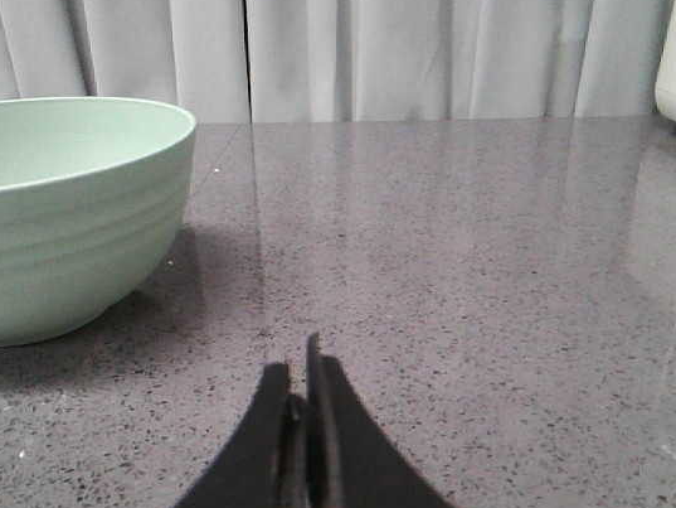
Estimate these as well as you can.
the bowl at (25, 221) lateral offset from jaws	Left 4.1 inches.
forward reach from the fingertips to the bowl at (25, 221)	4.8 inches.
